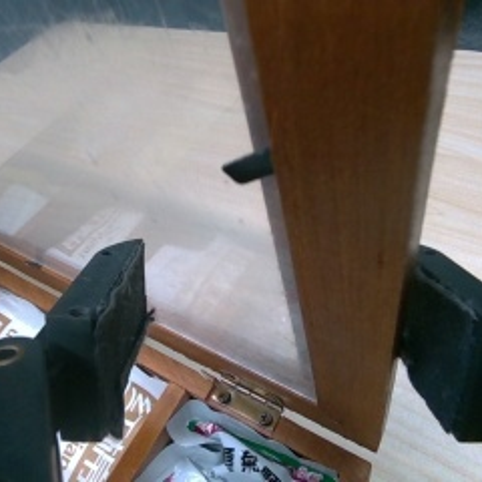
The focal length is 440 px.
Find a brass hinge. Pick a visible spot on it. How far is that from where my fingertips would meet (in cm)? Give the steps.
Where the fingertips would meet: pixel (258, 266), depth ≈ 11.2 cm
Brass hinge: pixel (237, 398), depth ≈ 14.7 cm
Forward = object depth - fingertip depth = 14.7 - 11.2 = 3.5 cm
Right of the fingertips ≈ -0.4 cm
Down from the fingertips ≈ 4.7 cm
Total distance = √(forward² + right² + down²) = √(3.5² + (-0.4)² + 4.7²) = 5.9 cm
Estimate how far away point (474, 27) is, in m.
1.446
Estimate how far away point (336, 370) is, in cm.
8.8
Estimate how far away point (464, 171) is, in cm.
25.7
